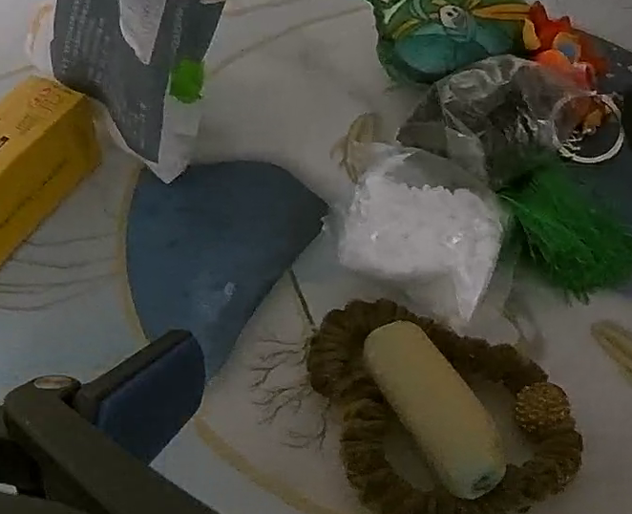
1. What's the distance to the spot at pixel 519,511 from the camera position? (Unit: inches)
7.1
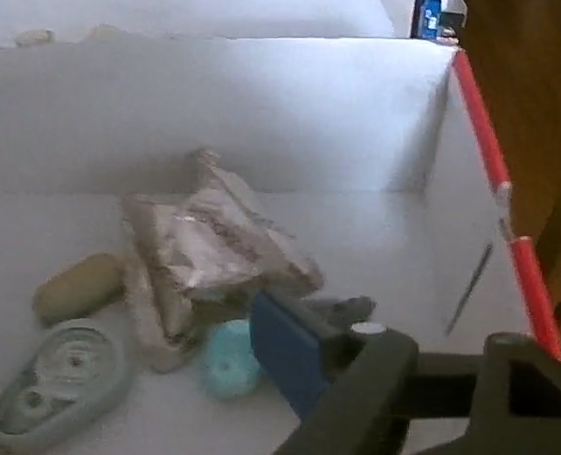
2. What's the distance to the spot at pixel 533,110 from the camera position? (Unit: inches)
64.6
